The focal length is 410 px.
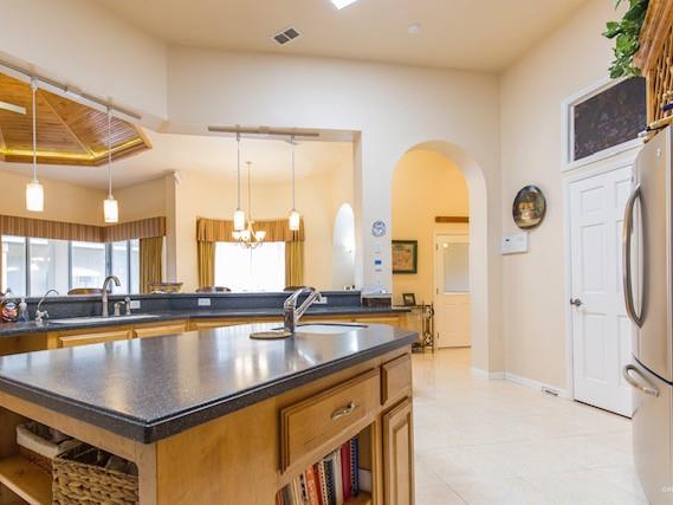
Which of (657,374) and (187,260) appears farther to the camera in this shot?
(187,260)

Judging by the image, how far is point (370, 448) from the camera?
58.1 inches

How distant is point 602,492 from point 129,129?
239 inches

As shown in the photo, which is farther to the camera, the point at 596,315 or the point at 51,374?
the point at 596,315

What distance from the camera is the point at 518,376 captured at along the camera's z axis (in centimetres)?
424

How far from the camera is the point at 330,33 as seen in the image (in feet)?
12.7

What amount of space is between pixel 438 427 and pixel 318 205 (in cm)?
574

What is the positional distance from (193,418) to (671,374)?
5.57ft

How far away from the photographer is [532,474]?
2262mm

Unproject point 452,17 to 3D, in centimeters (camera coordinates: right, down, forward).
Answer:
(104, -211, 366)

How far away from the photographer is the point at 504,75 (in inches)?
180

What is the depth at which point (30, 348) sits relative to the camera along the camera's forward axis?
2855 millimetres

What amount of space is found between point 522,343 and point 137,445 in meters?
4.18

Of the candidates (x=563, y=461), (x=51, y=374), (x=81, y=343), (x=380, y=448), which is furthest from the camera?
(x=81, y=343)

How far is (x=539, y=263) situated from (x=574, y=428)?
1.62 metres

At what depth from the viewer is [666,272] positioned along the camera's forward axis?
1515mm

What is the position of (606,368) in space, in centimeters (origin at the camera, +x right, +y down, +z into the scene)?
(219, 94, 326)

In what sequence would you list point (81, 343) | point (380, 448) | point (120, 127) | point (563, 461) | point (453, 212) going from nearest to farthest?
1. point (380, 448)
2. point (563, 461)
3. point (81, 343)
4. point (120, 127)
5. point (453, 212)

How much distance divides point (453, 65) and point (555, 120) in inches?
50.5

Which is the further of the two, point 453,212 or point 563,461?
point 453,212

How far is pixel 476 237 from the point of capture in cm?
466

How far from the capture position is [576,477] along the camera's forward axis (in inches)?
87.3

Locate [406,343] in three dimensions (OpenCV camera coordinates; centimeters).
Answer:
(29, 37, 168)
